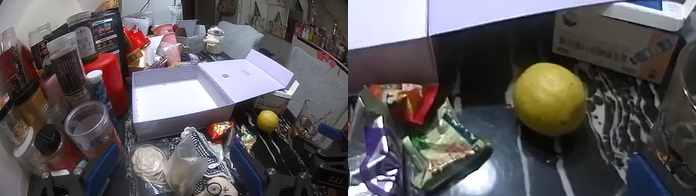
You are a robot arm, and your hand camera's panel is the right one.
Q1. is the lemon at column 548, row 98 thinner than 20 centimeters across
Reply YES or NO.
A1. YES

